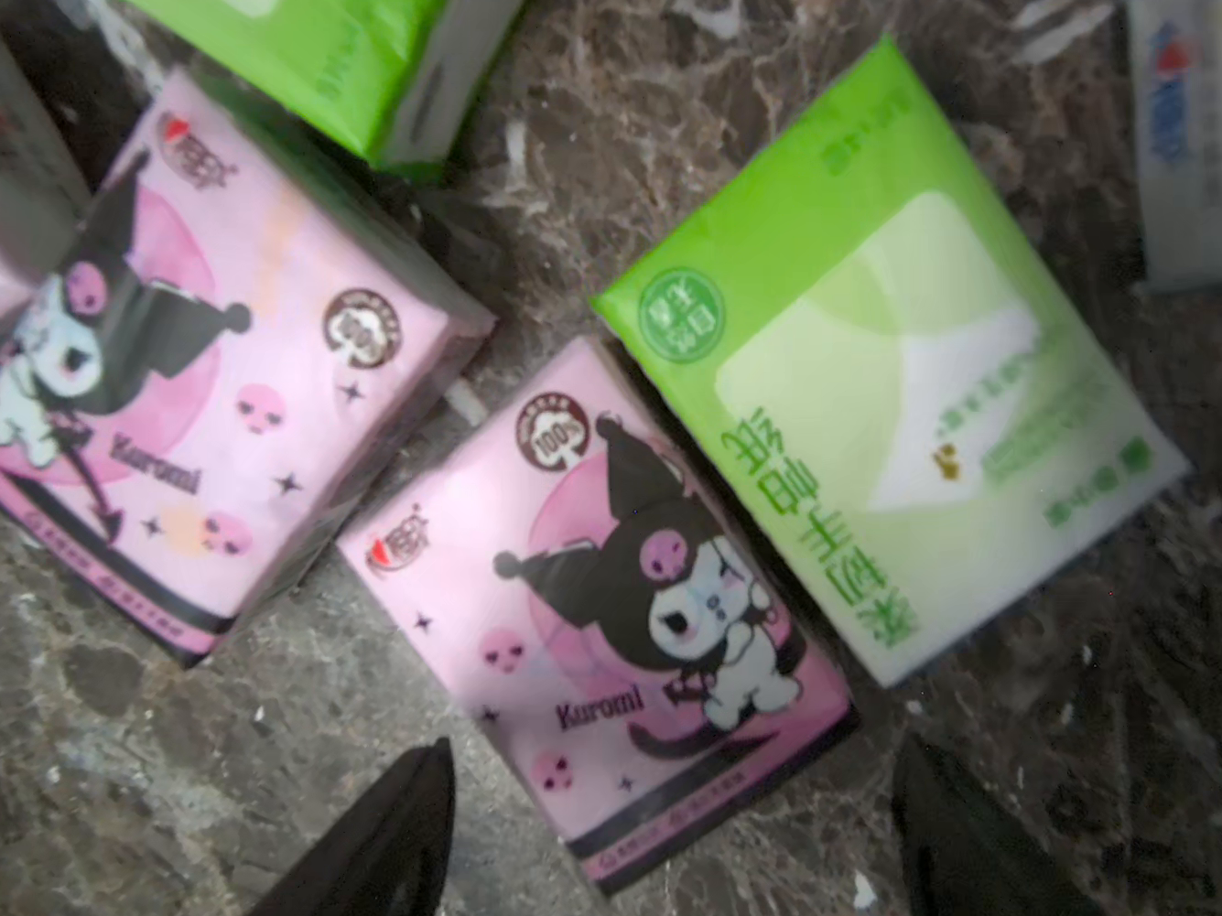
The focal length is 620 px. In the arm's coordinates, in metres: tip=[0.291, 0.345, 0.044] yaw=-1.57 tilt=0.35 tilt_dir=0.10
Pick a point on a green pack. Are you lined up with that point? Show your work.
Green pack: at (889, 359)
Spot straight below the gripper: (671, 758)
Offset right in the picture ≈ 0.030 m
Offset up in the picture ≈ 0.059 m
Picture right, in the arm's axes = (cos(yaw), sin(yaw)) = (cos(-1.57), sin(-1.57)) = (0.001, -1.000)
Picture up, in the arm's axes = (-sin(yaw), cos(yaw)) = (1.000, 0.001)
Move = offset right × picture right + offset up × picture up = 0.030 × (0.001, -1.000) + 0.059 × (1.000, 0.001) = (0.059, -0.030) m
New position = tip + move = (0.291, 0.345) + (0.059, -0.030) = (0.350, 0.315) m
Length of the move = √(0.059² + (-0.030)²) = 0.066 m
Lined up (within 0.02 m)? 0.066 ≥ 0.02, so no
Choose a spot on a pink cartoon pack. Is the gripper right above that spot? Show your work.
Pink cartoon pack: at (597, 618)
Spot straight below the gripper: (671, 758)
Offset right in the picture ≈ -0.012 m
Offset up in the picture ≈ 0.022 m
Picture right, in the arm's axes = (cos(yaw), sin(yaw)) = (cos(-1.57), sin(-1.57)) = (0.001, -1.000)
Picture up, in the arm's axes = (-sin(yaw), cos(yaw)) = (1.000, 0.001)
Move = offset right × picture right + offset up × picture up = -0.012 × (0.001, -1.000) + 0.022 × (1.000, 0.001) = (0.022, 0.012) m
New position = tip + move = (0.291, 0.345) + (0.022, 0.012) = (0.313, 0.357) m
Length of the move = √(0.022² + 0.012²) = 0.025 m
Lined up (within 0.02 m)? 0.025 ≥ 0.02, so no
